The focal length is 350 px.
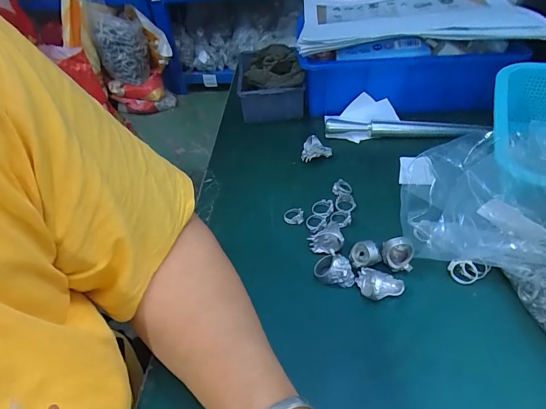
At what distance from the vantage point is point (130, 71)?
248.9cm

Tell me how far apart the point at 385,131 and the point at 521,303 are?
255 mm

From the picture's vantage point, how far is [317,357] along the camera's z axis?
280mm

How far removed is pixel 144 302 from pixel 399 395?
195mm

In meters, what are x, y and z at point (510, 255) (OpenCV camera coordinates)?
(0.196, 0.042, 0.288)

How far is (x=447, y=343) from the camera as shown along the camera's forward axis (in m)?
0.278

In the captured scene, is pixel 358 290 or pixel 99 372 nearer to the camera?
pixel 99 372

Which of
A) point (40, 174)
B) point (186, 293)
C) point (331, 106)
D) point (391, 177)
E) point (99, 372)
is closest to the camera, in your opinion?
point (40, 174)

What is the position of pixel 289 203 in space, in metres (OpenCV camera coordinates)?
(0.019, -0.001, 0.393)

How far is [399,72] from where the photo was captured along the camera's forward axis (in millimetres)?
455

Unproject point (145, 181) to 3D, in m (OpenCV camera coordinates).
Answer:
(-0.085, -0.016, 0.233)

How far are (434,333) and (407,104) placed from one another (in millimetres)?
324

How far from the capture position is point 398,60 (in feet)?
1.470

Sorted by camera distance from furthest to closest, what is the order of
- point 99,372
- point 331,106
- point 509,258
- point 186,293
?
1. point 331,106
2. point 509,258
3. point 186,293
4. point 99,372

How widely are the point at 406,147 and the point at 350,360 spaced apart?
29.4cm

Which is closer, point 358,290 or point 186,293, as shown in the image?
point 186,293

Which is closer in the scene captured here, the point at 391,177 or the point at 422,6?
the point at 391,177

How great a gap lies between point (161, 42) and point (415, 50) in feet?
8.435

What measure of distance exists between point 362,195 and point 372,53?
0.645 feet

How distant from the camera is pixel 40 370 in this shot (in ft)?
0.509

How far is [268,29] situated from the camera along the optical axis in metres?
2.498

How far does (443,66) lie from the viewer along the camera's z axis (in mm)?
454

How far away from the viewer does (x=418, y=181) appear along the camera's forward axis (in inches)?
15.92
